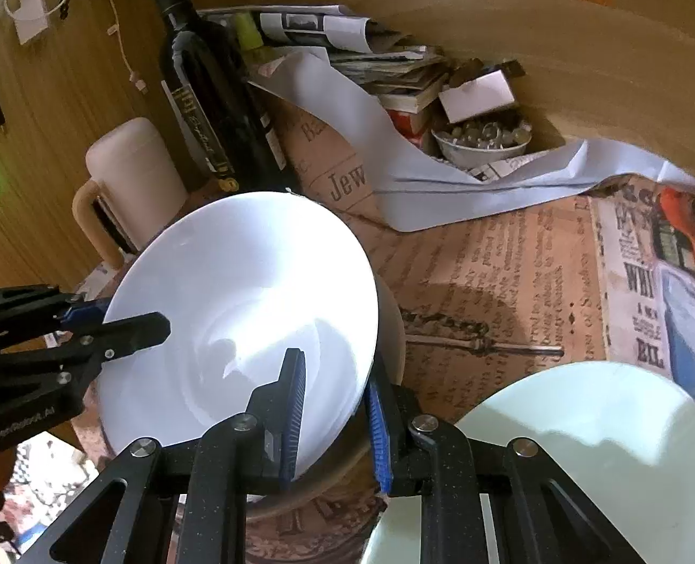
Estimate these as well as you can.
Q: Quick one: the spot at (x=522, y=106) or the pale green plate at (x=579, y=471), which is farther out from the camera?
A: The spot at (x=522, y=106).
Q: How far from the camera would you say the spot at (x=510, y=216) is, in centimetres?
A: 25.1 cm.
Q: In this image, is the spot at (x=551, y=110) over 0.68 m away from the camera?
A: Nope.
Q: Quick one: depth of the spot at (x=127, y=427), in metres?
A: 0.116 m.
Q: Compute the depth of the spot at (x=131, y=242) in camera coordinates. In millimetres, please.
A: 278 mm.
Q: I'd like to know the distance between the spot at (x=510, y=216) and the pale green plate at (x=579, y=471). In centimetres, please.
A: 20.7 cm.
